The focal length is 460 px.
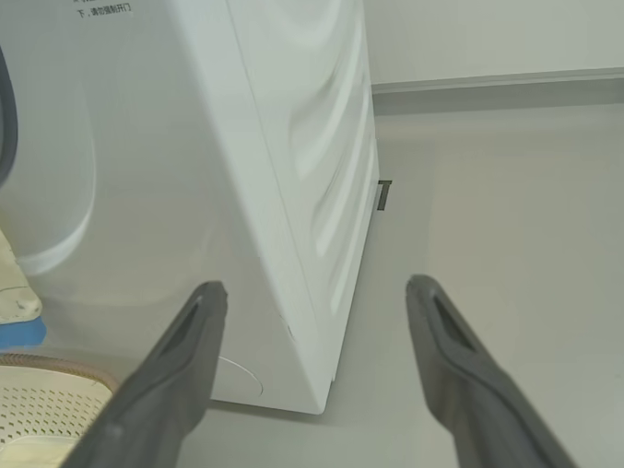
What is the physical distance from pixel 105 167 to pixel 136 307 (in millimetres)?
153

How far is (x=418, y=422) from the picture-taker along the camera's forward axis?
46.4 centimetres

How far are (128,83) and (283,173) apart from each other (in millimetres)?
125

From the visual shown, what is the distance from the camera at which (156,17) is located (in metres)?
0.204

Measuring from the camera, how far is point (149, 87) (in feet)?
0.753

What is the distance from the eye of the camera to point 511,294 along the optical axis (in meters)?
0.549

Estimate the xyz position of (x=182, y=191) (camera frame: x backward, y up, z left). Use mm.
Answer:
(-276, 26, 78)

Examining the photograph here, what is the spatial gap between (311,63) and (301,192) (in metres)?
0.107

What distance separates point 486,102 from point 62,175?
750 millimetres

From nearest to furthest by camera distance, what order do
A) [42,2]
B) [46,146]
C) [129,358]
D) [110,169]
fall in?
[42,2] < [110,169] < [46,146] < [129,358]

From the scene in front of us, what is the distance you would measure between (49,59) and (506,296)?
51.3 centimetres

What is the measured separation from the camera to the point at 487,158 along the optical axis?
0.729m

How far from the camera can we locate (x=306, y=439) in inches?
18.75

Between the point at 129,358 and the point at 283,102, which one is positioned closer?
the point at 283,102

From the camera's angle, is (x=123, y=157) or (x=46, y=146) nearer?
(x=123, y=157)

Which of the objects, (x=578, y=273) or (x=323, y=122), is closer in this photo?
(x=323, y=122)

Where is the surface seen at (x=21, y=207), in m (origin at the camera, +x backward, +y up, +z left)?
(-0.363, 0.021, 0.232)

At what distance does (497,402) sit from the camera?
2.88 inches

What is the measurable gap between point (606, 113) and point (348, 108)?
52.2 cm

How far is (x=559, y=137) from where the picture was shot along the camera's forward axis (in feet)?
2.411

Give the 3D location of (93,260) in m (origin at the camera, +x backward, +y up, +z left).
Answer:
(-0.351, -0.020, 0.168)

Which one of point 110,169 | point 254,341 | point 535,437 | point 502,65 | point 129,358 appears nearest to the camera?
point 535,437

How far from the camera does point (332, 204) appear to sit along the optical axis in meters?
0.459
